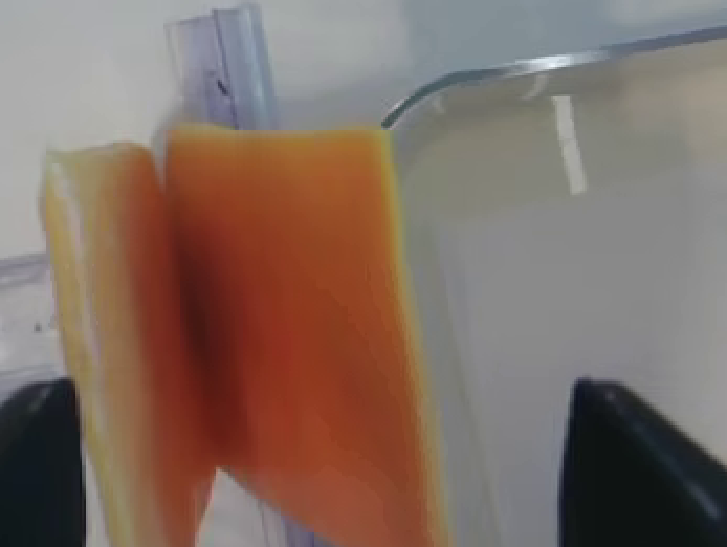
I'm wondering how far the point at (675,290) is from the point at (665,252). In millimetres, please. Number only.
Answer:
10
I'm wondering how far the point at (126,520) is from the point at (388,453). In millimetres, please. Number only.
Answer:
48
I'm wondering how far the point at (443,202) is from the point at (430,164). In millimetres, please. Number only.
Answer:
10
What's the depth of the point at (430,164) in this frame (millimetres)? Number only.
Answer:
251
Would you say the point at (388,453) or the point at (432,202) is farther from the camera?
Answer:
point at (432,202)
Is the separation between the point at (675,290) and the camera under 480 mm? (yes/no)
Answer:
yes
